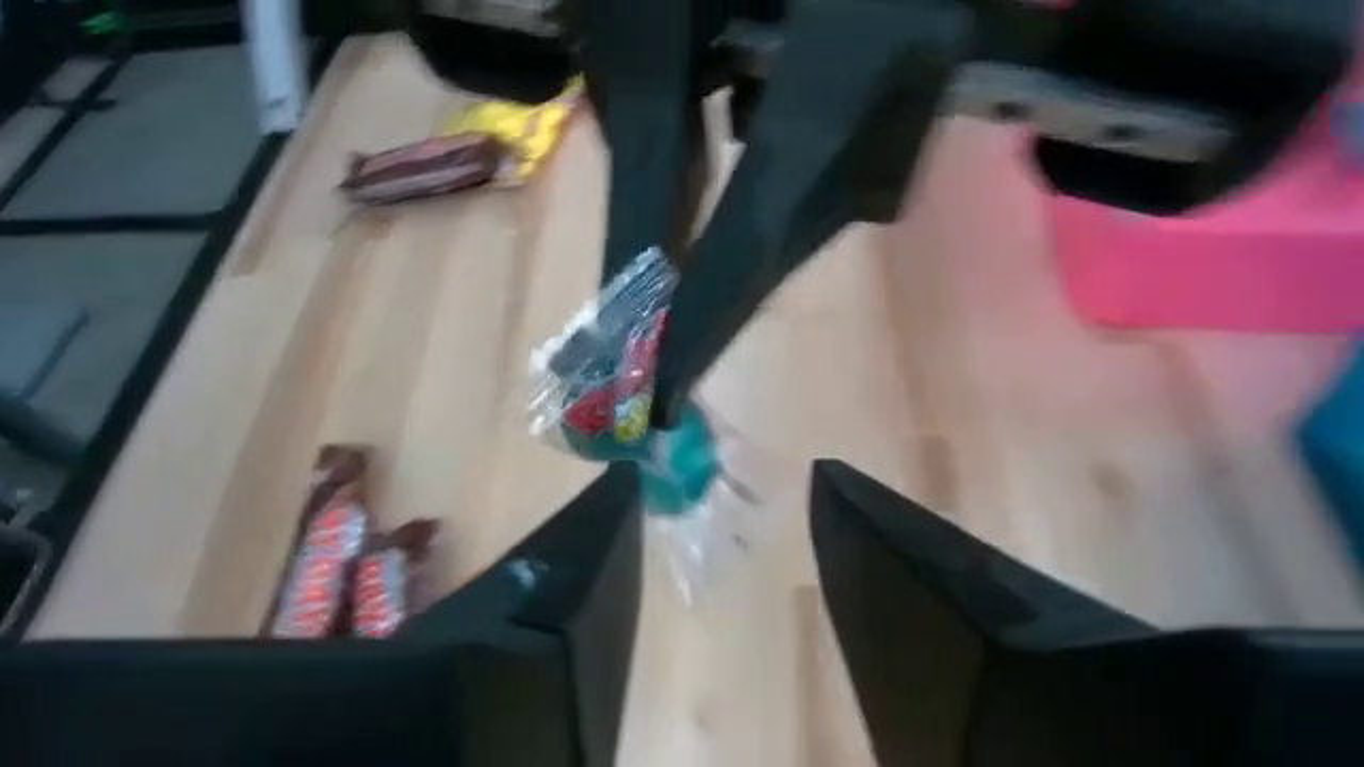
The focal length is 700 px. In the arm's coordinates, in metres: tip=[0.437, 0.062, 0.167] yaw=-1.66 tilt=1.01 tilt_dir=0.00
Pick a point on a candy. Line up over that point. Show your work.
Candy: pixel (621, 395)
Going straight down, the gripper lands at: (771, 719)
Offset right in the picture ≈ -0.020 m
Offset up in the picture ≈ 0.017 m
Picture right, in the arm's axes = (cos(yaw), sin(yaw)) = (cos(-1.66), sin(-1.66)) = (-0.089, -0.996)
Picture up, in the arm's axes = (-sin(yaw), cos(yaw)) = (0.996, -0.089)
Move = offset right × picture right + offset up × picture up = -0.020 × (-0.089, -0.996) + 0.017 × (0.996, -0.089) = (0.019, 0.018) m
New position = tip + move = (0.437, 0.062) + (0.019, 0.018) = (0.456, 0.080) m
Length of the move = √(0.019² + 0.018²) = 0.026 m
Lined up to begin with (within 0.02 m)? 0.026 ≥ 0.02, so no
